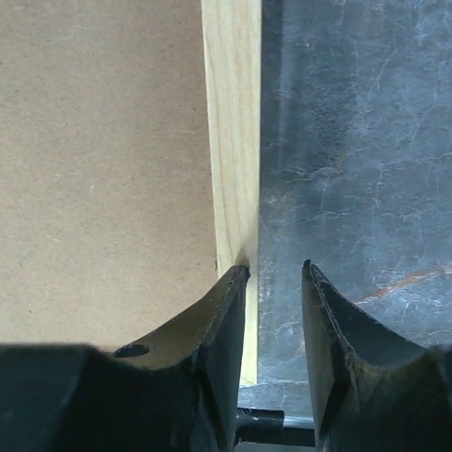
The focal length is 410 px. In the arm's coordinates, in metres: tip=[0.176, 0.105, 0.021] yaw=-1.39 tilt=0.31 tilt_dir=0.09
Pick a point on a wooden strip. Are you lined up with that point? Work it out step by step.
Wooden strip: at (234, 226)
Where the gripper would land: (272, 244)
Offset right in the image ≈ -0.014 m
Offset up in the image ≈ 0.017 m
Image right, in the arm's axes = (cos(yaw), sin(yaw)) = (cos(-1.39), sin(-1.39)) = (0.180, -0.984)
Image up, in the arm's axes = (-sin(yaw), cos(yaw)) = (0.984, 0.180)
Move = offset right × image right + offset up × image up = -0.014 × (0.180, -0.984) + 0.017 × (0.984, 0.180) = (0.014, 0.017) m
New position = tip + move = (0.176, 0.105) + (0.014, 0.017) = (0.190, 0.122) m
Distance to move = √(0.014² + 0.017²) = 0.022 m
Lined up (within 0.02 m)? 0.022 ≥ 0.02, so no
